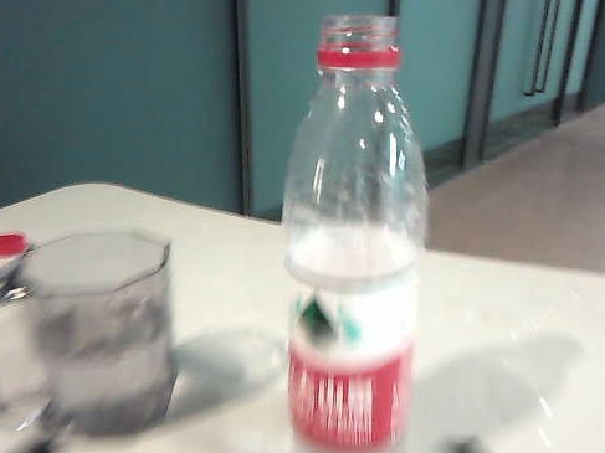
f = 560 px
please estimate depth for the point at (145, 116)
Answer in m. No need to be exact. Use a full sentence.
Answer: The distance from the camera to the point at (145, 116) is 1.71 m.
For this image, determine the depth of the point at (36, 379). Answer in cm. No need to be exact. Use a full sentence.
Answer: The point at (36, 379) sits 37 cm from the camera.
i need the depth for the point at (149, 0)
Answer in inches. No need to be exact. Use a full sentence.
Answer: The point at (149, 0) sits 64 in from the camera.
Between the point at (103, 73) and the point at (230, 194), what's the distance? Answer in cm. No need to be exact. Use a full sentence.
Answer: A string stretched from the point at (103, 73) to the point at (230, 194) would measure 64 cm.
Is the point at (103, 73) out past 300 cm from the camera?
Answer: No
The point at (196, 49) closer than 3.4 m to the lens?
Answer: Yes
